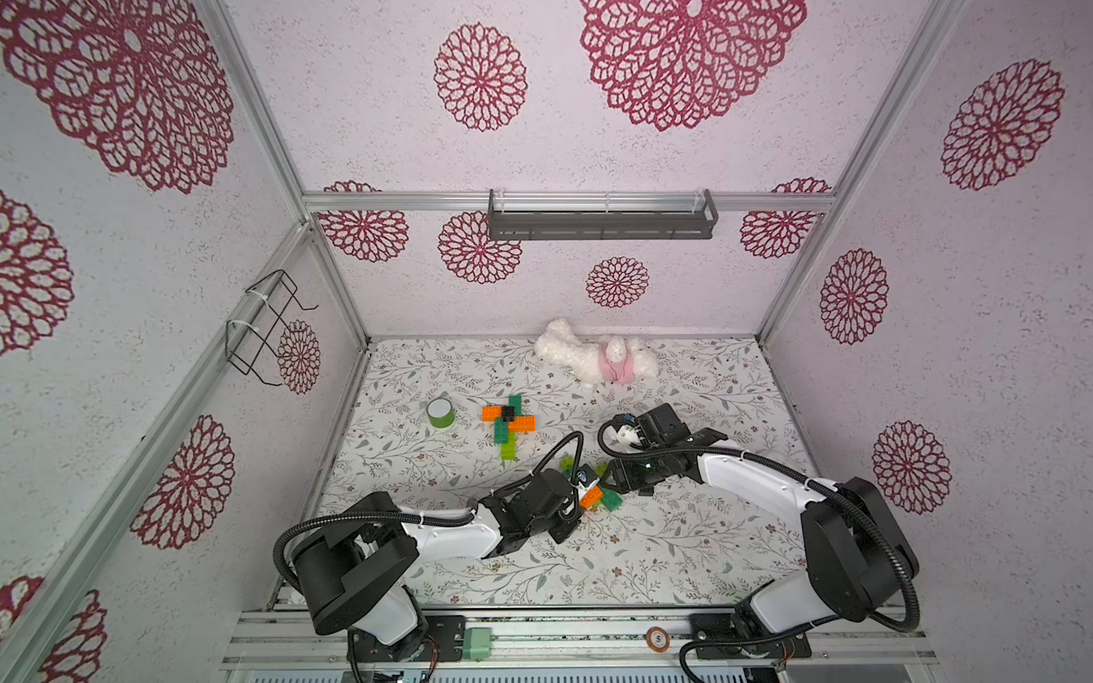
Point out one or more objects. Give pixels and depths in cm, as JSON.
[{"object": "dark green lego brick", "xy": [500, 425], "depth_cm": 100.9}, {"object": "green tape roll", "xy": [441, 414], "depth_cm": 100.4}, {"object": "white pink plush toy", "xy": [615, 359], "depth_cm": 101.7}, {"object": "green connector block", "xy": [476, 639], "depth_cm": 73.7}]
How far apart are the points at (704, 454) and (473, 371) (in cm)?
70.5
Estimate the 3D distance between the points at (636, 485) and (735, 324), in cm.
71.3
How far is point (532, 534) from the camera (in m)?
0.703
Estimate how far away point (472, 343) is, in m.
1.231
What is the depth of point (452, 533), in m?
0.536
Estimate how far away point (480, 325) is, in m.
1.257
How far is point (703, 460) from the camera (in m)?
0.621
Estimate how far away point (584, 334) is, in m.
1.275
